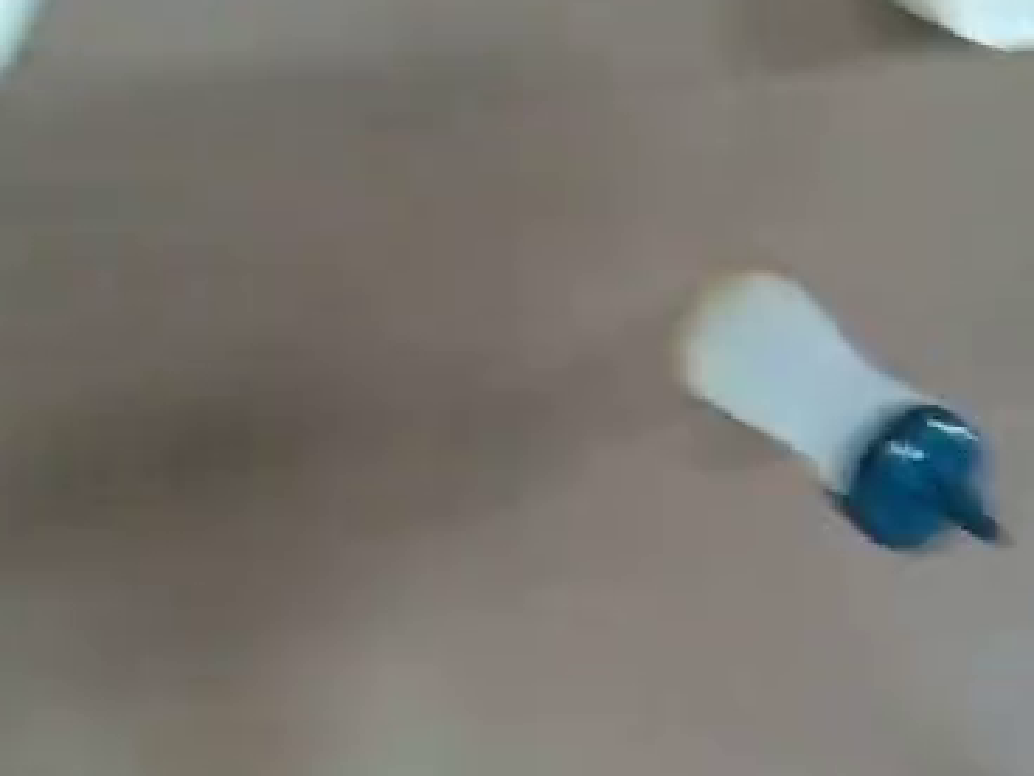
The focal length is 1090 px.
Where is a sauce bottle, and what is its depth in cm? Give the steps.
Location: (785, 386)
Endpoints: (810, 467), (886, 373)
Size in pixels = √((886 - 810)² + (467 - 373)²) = 121 px
Actual size ≈ 4.9 cm
Distance from the camera = focal length · actual size / size in pixels = 1090 · 4.9 / 121 = 44.1 cm
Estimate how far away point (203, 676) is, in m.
0.570
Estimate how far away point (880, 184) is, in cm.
53.0
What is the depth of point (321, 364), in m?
0.498
